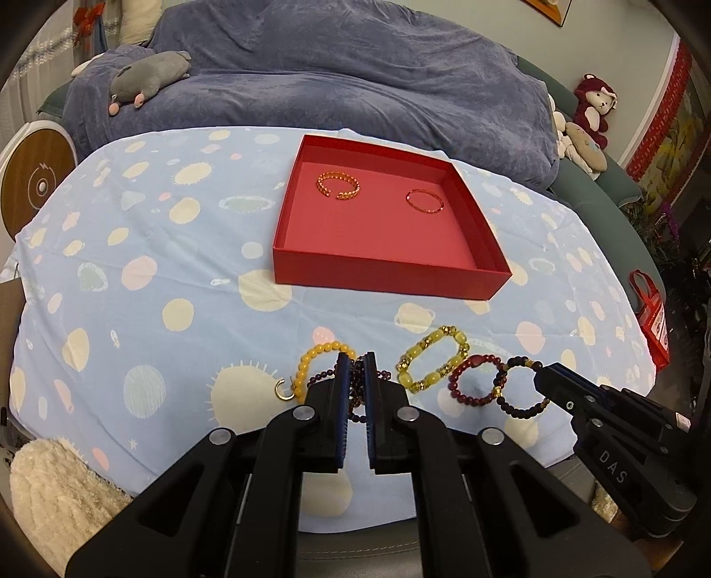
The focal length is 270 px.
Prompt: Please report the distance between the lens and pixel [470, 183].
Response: 465 millimeters.

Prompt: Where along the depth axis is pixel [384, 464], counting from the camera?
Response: 62 millimeters.

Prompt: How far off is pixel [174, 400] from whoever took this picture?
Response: 170 millimeters.

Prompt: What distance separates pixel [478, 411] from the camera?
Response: 217 millimeters.

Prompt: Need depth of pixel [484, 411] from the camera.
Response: 217 millimeters.

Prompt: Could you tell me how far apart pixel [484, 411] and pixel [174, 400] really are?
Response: 271 millimeters.

